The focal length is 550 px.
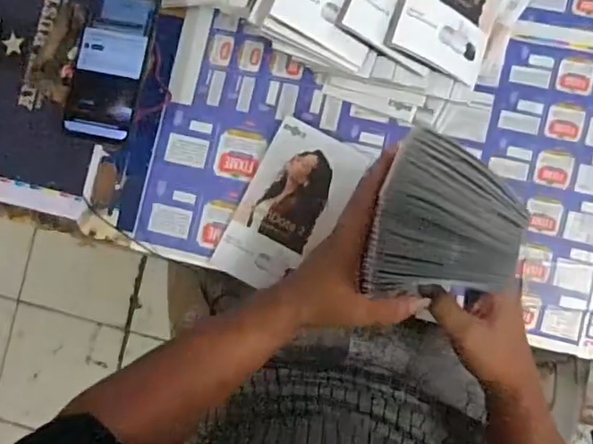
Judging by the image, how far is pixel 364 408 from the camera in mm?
510

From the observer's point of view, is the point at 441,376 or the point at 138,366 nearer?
the point at 138,366

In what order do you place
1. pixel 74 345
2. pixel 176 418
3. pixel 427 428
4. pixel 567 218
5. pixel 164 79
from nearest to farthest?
pixel 176 418 < pixel 427 428 < pixel 567 218 < pixel 164 79 < pixel 74 345

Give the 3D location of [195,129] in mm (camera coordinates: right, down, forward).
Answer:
(-111, -99, 611)

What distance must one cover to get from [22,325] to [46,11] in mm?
1003

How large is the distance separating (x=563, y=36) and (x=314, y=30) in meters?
0.261

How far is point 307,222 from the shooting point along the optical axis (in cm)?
58.7

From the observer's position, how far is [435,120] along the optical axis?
57.2 cm

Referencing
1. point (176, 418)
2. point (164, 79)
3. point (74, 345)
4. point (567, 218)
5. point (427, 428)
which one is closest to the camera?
point (176, 418)

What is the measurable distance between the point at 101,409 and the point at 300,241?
258mm

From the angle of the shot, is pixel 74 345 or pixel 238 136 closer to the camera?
pixel 238 136

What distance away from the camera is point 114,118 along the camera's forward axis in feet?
1.855

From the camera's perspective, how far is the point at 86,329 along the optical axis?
54.73 inches

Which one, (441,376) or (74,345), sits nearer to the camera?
(441,376)

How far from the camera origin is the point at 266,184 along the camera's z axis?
0.592m

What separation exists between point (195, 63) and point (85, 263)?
2.939 ft

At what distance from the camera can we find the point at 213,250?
595mm

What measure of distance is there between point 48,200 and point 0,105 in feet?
0.402

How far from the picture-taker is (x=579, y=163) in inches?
22.40

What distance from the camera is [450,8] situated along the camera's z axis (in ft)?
1.730

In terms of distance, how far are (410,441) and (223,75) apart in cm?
42.1

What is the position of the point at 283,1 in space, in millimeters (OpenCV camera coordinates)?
(-12, -200, 519)

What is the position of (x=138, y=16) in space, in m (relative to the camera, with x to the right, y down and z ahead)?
(-0.160, -0.206, 0.570)
